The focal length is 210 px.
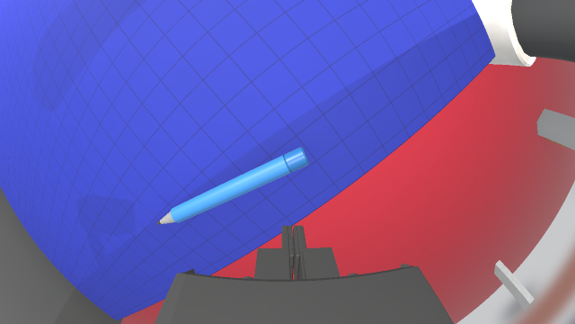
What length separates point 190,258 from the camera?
0.583 ft

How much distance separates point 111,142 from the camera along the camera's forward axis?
0.135 metres

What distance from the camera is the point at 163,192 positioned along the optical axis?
15.2 centimetres

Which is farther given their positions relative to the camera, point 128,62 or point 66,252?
point 66,252

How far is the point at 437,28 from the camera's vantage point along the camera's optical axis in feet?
0.382

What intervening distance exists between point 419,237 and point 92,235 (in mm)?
1461

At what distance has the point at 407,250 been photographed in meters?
1.139

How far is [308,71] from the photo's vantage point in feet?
0.421

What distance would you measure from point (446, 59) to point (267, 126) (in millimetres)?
154

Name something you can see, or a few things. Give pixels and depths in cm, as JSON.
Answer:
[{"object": "marker", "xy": [238, 186], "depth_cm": 13.9}]

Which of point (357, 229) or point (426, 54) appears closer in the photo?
point (426, 54)

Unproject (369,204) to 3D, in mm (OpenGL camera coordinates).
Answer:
(405, -210, -987)

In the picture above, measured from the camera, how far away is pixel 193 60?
0.121 meters

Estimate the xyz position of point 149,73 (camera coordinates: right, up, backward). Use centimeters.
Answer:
(-9.7, 6.2, -12.0)

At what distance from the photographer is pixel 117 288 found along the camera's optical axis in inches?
7.97

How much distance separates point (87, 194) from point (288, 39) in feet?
0.772

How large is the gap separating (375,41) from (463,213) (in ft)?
5.088
